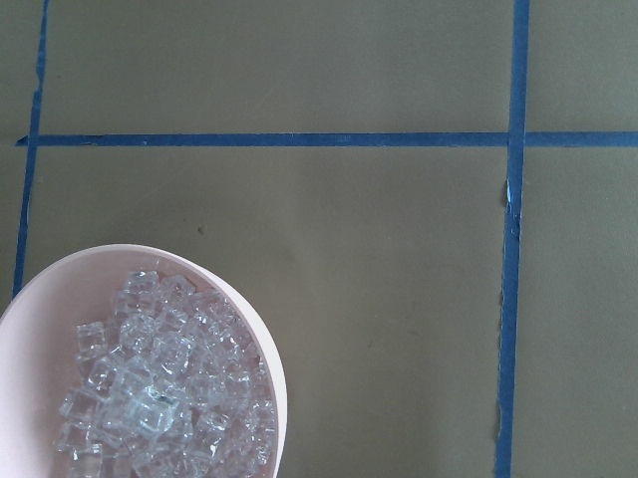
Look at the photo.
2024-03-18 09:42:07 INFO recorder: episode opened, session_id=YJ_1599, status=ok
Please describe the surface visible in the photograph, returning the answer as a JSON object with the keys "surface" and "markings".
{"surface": "flat, plain, greyish-brown", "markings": "straight lines of tape forming a grid"}
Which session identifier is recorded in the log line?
The recorded session identifier is YJ_1599.
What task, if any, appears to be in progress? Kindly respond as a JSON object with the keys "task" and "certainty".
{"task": "unclear; possibly handling or scooping the contents of a round container", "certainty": "low"}
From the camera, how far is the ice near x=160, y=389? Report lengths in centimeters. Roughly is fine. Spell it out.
thirty-one centimetres
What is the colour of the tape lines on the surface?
The tape lines are blue.
